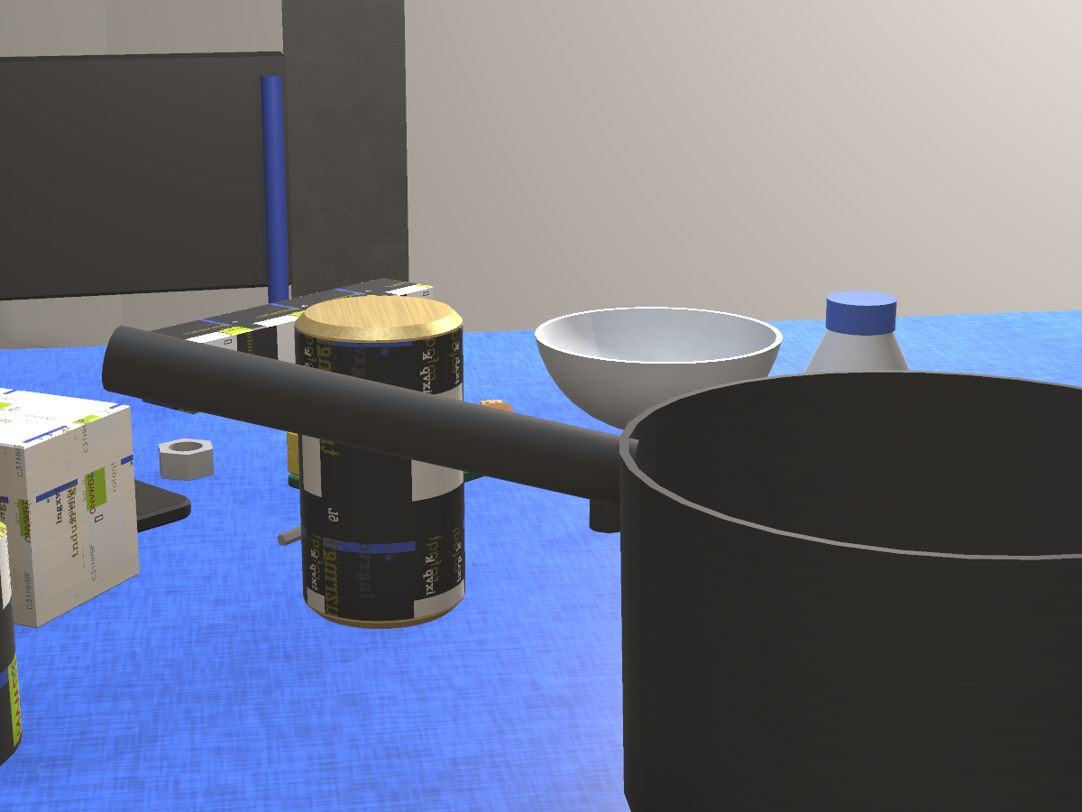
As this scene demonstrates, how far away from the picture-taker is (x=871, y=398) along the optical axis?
2.250ft

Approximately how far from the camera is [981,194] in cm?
330.8

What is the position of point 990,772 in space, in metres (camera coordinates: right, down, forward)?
(0.121, 0.099, 0.512)

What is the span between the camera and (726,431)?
0.668 m

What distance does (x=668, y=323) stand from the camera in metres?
1.097

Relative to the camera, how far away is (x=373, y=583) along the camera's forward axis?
2.435 feet

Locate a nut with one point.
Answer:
(186, 459)

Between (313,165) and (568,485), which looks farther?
(313,165)

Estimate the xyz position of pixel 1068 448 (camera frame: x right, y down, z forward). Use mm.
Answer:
(185, 15, 668)

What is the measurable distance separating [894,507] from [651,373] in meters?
0.293

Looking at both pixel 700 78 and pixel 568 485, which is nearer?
pixel 568 485

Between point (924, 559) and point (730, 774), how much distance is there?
0.093 metres

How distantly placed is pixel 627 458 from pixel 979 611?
12.6 centimetres

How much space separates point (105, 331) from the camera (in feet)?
14.480

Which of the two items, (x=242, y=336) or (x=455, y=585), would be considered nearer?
(x=455, y=585)

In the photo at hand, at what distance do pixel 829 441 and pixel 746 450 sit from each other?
34 millimetres

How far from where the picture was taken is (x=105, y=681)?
70.2cm

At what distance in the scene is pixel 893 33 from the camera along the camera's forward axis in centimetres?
332.0
